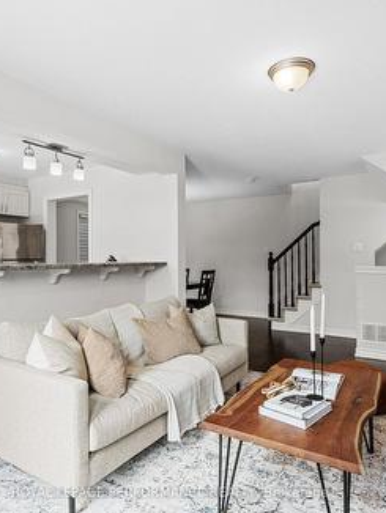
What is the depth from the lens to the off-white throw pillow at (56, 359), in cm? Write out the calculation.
Edge pixels: (26, 352), (87, 374)
Actual span across the line of sight ≈ 35.0 cm
Span in the image = √((87 − 26)² + (374 − 352)²) = 65 px
Focal length ≈ 380 px
Depth = focal length × actual span / span in the image = 380 × 35.0 / 65 = 204.6 cm
